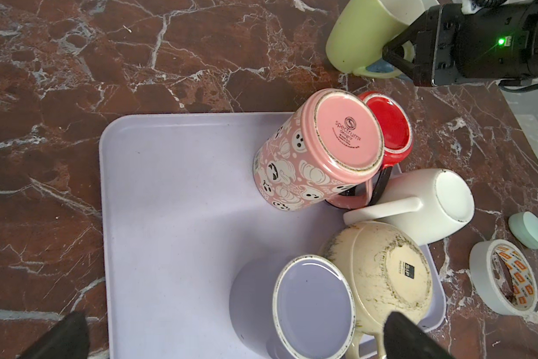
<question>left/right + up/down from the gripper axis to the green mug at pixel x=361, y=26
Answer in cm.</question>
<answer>right 15.2 / up 6.8</answer>
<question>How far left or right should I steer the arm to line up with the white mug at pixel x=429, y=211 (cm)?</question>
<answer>right 19.1</answer>
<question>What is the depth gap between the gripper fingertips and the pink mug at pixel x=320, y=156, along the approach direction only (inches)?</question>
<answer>6.1</answer>
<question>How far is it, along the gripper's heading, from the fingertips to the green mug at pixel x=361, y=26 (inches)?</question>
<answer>12.7</answer>
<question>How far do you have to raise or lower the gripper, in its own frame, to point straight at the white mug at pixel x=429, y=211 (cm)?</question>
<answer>down 8.1</answer>
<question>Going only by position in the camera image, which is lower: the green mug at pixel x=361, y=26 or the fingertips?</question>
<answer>the fingertips</answer>
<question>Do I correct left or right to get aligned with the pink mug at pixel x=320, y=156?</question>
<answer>right</answer>
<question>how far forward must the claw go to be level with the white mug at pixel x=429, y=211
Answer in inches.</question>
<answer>6.9</answer>
